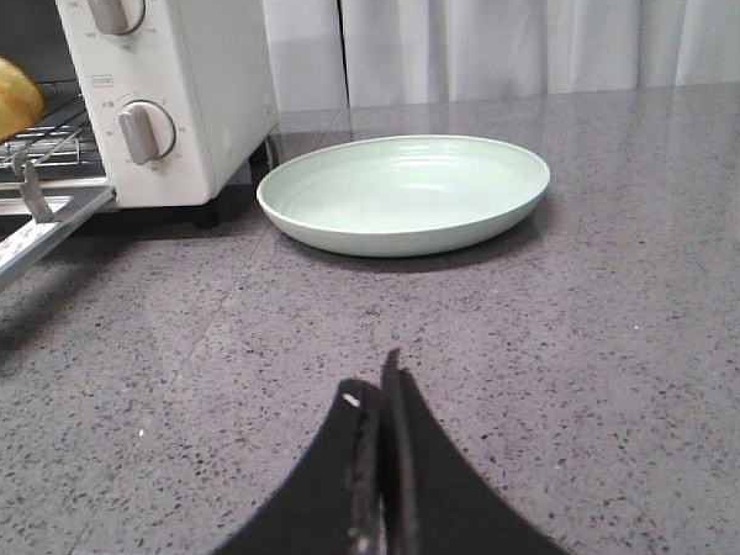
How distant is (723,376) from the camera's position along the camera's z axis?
9.73 inches

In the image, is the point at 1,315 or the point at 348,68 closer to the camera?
the point at 1,315

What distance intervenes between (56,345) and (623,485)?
0.874 ft

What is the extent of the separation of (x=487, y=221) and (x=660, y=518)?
18.1 cm

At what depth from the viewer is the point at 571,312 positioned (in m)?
0.297

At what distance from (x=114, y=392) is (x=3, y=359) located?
7.5 centimetres

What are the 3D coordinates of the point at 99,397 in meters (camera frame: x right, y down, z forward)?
(-0.119, 0.053, 0.269)

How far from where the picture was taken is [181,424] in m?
0.249

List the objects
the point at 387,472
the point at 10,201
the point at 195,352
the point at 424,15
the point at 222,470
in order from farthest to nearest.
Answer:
1. the point at 424,15
2. the point at 10,201
3. the point at 195,352
4. the point at 222,470
5. the point at 387,472

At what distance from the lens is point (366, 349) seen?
285 millimetres

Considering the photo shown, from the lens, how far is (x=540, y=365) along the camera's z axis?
0.865 feet

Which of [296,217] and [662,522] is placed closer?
[662,522]

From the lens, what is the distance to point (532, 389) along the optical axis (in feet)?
0.821

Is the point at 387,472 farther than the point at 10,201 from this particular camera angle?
No

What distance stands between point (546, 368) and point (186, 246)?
253 millimetres

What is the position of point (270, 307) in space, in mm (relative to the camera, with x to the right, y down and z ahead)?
(-53, 16, 326)

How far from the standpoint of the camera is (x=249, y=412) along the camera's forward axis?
0.827 ft

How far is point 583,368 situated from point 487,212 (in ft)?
0.544

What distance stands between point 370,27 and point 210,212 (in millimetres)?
385

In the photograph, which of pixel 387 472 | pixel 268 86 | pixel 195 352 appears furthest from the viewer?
pixel 268 86

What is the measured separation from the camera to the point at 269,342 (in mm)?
297

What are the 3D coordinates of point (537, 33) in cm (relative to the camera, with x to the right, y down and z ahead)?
(19.0, -27.7, 68.7)

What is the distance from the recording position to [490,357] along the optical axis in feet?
0.892
